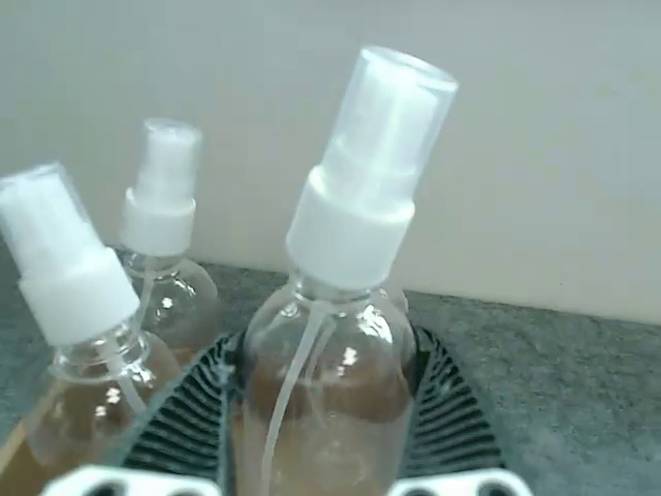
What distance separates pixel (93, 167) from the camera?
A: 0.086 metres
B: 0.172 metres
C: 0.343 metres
C: 0.343 metres

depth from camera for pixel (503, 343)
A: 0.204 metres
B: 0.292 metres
B: 0.292 metres

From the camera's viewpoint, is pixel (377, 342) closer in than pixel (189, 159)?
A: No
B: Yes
B: Yes

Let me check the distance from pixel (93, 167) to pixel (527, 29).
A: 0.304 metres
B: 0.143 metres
A: 0.304 metres

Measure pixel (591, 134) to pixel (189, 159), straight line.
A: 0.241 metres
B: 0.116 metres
A: 0.241 metres

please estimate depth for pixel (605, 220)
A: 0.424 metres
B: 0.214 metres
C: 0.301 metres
C: 0.301 metres

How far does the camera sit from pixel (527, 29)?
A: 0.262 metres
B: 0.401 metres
A: 0.262 metres

